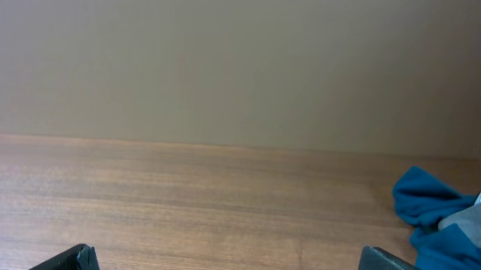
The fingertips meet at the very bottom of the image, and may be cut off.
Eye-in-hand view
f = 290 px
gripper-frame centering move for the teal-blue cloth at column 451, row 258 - right by 25 cm, then down by 16 cm
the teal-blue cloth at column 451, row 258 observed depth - 31 cm
